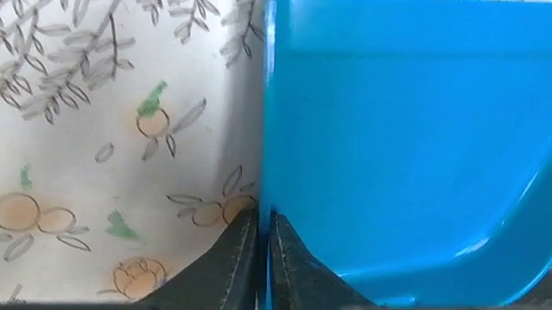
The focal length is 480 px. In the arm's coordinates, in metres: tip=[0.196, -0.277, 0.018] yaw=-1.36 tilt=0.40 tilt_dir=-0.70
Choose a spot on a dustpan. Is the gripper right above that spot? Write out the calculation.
Dustpan: pixel (441, 129)
Spot straight below the gripper: (262, 222)
Gap right in the picture ≈ 0.058 m
Gap up in the picture ≈ 0.023 m
Picture right, in the arm's axes = (cos(yaw), sin(yaw)) = (cos(-1.36), sin(-1.36)) = (0.209, -0.978)
Picture up, in the arm's axes = (-sin(yaw), cos(yaw)) = (0.978, 0.209)
Move = gap right · picture right + gap up · picture up = 0.058 · (0.209, -0.978) + 0.023 · (0.978, 0.209) = (0.035, -0.052) m
Target = tip + move = (0.196, -0.277) + (0.035, -0.052) = (0.231, -0.329) m
Distance to move = √(0.035² + (-0.052)²) = 0.063 m
Lined up (within 0.02 m)? 0.063 ≥ 0.02, so no
